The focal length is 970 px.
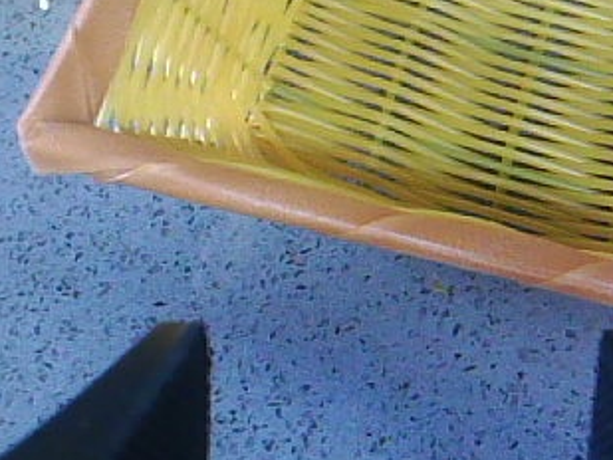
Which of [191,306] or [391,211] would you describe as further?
[191,306]

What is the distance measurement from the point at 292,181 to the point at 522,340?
9.5 centimetres

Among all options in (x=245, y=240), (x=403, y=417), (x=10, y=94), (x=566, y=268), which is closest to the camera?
(x=566, y=268)

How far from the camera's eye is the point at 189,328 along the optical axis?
11.3cm

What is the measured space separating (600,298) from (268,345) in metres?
0.11

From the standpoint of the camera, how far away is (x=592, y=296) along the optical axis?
20.3 cm

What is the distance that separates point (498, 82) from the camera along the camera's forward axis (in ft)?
0.96

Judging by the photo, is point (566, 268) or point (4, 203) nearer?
point (566, 268)

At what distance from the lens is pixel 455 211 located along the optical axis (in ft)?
0.91

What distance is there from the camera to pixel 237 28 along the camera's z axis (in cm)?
27.9

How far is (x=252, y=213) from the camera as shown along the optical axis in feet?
0.71

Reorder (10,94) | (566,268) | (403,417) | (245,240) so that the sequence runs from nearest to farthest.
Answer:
(566,268) < (403,417) < (245,240) < (10,94)

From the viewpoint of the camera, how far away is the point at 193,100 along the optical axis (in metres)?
0.26

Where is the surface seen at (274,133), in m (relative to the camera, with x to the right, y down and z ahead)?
(-0.009, -0.028, 0.287)

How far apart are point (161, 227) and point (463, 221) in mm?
118

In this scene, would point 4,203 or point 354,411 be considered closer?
point 354,411

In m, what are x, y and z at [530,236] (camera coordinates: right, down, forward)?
(0.048, 0.002, 0.206)

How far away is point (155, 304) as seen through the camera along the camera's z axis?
29.1cm

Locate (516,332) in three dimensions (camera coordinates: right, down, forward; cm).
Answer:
(5.9, 2.9, 27.5)

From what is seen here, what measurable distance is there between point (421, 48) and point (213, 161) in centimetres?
10.3

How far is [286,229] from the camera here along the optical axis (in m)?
0.29

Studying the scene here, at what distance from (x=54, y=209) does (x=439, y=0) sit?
0.14 m

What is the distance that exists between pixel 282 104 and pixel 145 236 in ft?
0.19
